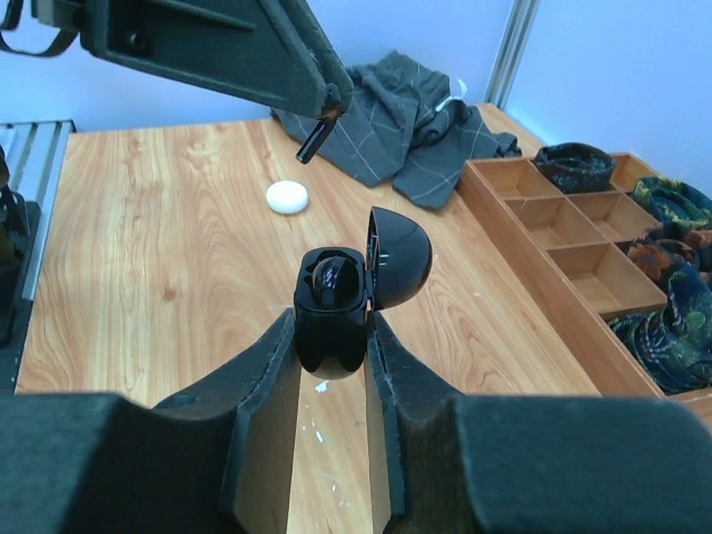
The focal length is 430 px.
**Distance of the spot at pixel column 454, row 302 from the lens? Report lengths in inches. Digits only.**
17.1

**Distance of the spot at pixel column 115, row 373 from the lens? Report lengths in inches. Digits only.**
13.6

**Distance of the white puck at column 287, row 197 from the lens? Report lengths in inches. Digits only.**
20.0

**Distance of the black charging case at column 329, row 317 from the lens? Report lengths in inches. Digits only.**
4.4

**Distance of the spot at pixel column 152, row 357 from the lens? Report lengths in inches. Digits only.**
14.1

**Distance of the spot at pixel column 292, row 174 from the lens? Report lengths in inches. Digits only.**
22.8

